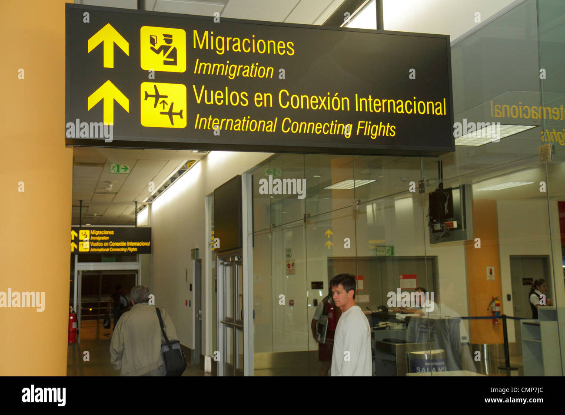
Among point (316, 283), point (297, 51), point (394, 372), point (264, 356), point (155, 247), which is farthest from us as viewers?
point (155, 247)

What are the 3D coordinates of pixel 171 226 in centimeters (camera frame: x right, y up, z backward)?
(-315, -55, -1431)

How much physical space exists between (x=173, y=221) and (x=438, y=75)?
38.7 feet

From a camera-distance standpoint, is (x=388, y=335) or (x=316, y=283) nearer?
(x=388, y=335)

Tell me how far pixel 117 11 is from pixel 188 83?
1.76 ft

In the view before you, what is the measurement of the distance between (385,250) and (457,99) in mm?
1558

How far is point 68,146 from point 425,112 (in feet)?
6.72

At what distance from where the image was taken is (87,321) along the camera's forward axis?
77.4ft

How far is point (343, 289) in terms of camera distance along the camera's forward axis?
375 cm

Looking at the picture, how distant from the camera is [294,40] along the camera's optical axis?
290 cm

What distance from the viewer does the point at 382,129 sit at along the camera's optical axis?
9.67ft

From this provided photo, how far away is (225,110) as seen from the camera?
9.02ft

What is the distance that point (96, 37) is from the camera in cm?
264

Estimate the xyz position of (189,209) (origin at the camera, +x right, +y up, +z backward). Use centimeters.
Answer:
(-230, -5, -1241)

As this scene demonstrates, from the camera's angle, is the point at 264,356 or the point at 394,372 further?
the point at 264,356

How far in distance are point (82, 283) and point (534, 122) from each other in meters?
23.7

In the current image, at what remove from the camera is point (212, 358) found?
1020 centimetres

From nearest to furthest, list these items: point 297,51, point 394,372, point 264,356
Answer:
point 297,51 → point 394,372 → point 264,356

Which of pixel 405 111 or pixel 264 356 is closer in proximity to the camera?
pixel 405 111

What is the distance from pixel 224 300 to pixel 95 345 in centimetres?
667

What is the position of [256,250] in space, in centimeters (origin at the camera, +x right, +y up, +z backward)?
(-41, -69, -805)

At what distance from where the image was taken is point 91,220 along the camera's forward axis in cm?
2134

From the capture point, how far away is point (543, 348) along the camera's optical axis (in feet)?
10.3
